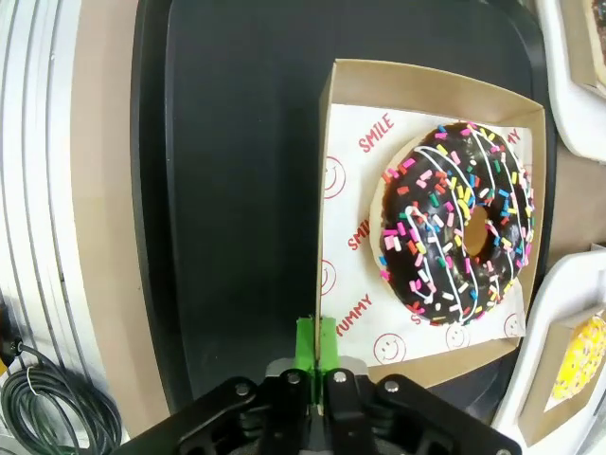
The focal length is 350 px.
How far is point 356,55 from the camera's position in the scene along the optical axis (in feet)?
0.48

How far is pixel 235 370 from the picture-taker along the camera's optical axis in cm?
17.4

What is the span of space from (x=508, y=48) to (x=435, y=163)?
3.86 inches

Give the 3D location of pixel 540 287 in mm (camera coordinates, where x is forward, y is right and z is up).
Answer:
(204, 174, -35)

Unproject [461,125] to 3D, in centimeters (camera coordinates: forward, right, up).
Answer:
(14.5, 7.8, 5.3)

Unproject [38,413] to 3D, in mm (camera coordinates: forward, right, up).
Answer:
(288, -309, -209)

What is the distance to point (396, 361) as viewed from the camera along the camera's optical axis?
0.575 feet

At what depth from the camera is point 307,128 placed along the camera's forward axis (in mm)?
151

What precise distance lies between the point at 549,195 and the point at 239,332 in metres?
0.21

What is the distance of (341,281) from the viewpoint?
164 mm

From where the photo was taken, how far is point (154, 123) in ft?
0.46

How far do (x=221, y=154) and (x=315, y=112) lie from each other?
0.154 ft

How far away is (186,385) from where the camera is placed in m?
0.17

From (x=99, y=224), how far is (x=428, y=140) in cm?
16.0

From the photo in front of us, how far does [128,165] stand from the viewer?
14.5 centimetres

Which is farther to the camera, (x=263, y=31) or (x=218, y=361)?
(x=218, y=361)

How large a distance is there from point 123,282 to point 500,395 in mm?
288

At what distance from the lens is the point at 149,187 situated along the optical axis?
0.14 m

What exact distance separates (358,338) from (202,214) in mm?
99
